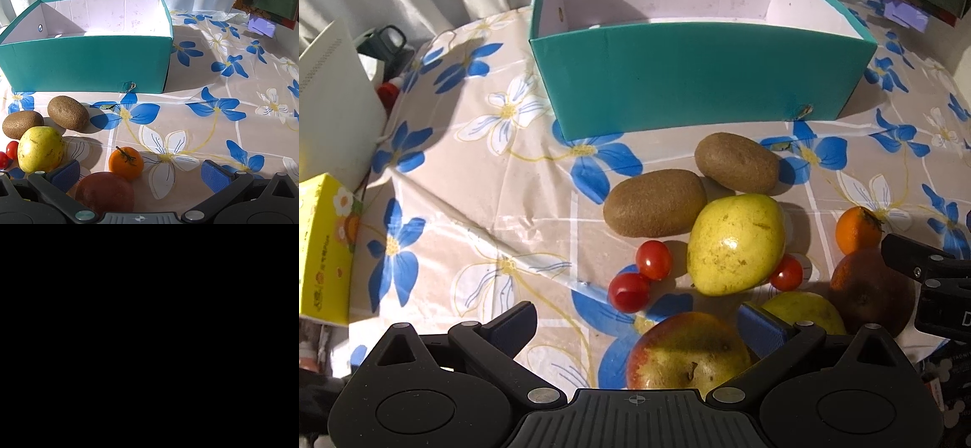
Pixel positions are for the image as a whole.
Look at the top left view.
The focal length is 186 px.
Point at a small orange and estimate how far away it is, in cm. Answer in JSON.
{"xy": [126, 162], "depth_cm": 20.1}
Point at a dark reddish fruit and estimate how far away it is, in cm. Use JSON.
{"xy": [105, 192], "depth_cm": 16.0}
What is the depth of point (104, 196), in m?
0.157
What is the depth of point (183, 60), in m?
0.367
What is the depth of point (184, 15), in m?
0.499
